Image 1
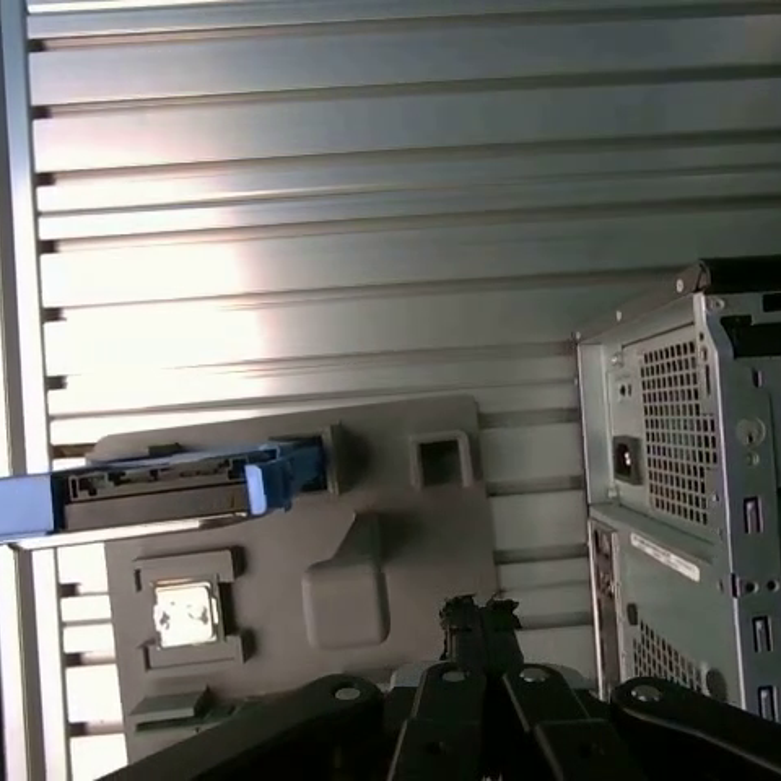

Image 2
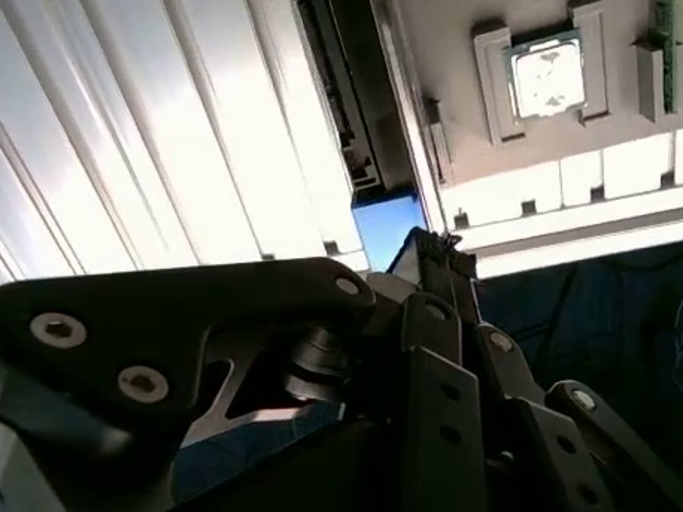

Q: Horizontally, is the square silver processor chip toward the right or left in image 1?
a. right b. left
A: b.
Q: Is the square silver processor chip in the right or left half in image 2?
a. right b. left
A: a.
